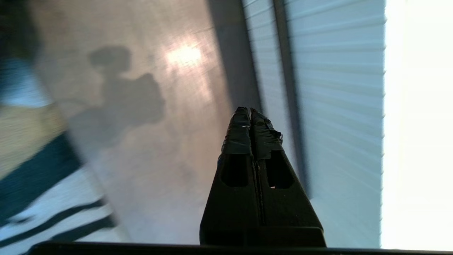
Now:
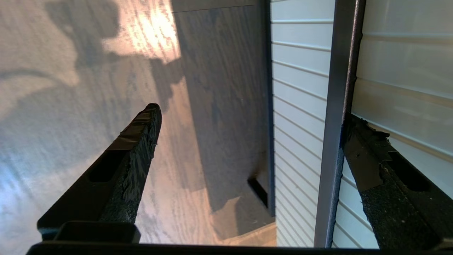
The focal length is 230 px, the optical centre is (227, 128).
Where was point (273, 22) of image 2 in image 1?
[252, 24]
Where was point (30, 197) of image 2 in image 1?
[122, 149]
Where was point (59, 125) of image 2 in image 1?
[137, 101]
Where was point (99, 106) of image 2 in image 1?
[159, 89]
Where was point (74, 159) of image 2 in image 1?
[146, 124]
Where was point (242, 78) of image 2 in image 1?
[245, 65]
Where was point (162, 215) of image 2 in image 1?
[200, 166]
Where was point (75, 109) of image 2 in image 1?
[146, 91]
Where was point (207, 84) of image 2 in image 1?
[222, 71]
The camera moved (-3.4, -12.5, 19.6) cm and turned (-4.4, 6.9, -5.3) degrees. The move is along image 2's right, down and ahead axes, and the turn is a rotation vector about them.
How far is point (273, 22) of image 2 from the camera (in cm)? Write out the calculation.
Same point in image 1: (252, 24)
Lens distortion: small
With the camera's turn undone = (252, 24) rotated by (4.4, -6.9, 5.3) degrees = (235, 5)
Parallax in x = 235 - 273 = -38 px
Pixels from centre = 235 - 227 = 8 px
Depth = (focal length × move right - pixels from centre × move ahead) / parallax = (230 × (-3.4) - 8 × 19.6) / (-38) = (-782 - 156.8) / (-38) = -938.8 / (-38) = 24.7 cm
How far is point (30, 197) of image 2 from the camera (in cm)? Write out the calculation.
Same point in image 1: (122, 149)
Lens distortion: small
With the camera's turn undone = (122, 149) rotated by (4.4, -6.9, 5.3) degrees = (86, 120)
Parallax in y = 120 - 197 = -77 px
Pixels from centre = 120 - 128 = -8 px
Depth = (focal length × move down - pixels from centre × move ahead) / parallax = (230 × (-12.5) - (-8) × 19.6) / (-77) = (-2875 - (-156.8)) / (-77) = -2718.2 / (-77) = 35.3 cm
